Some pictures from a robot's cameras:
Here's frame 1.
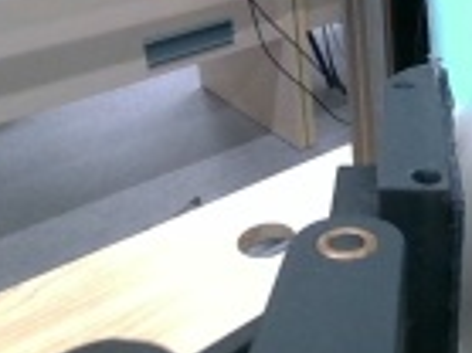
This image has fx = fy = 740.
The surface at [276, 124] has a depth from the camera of 1.93 metres.
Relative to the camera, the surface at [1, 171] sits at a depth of 1.98 metres.
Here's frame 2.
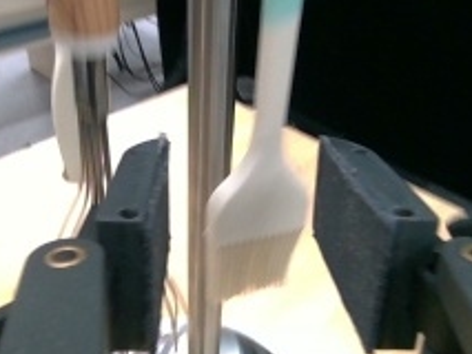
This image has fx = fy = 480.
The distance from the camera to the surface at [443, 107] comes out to 1.17 metres.
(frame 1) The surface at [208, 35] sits 1.65 metres from the camera.
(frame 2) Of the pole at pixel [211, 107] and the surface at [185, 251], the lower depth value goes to the pole at pixel [211, 107].
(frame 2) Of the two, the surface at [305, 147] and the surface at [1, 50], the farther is the surface at [1, 50].
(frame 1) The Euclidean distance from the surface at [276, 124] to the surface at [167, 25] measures 0.46 metres.
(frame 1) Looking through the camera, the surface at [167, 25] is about 1.60 metres away.
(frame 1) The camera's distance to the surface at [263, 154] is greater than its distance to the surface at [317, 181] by 1.17 metres.
